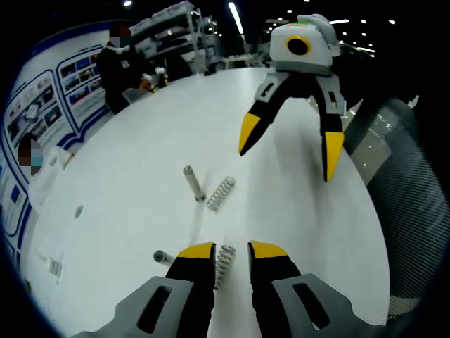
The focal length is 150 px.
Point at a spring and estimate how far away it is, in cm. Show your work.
Pixel: (214, 202)
Opposite edges: (210, 208), (233, 177)
Size in the image = sqrt((233 - 210)^2 + (208 - 177)^2) = 39 px
Real size ≈ 5.5 cm
Depth = focal length * real size / size in the image = 150 * 5.5 / 39 = 21.2 cm
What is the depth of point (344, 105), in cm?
11.4
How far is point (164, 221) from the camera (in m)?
0.187
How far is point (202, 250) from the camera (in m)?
0.090
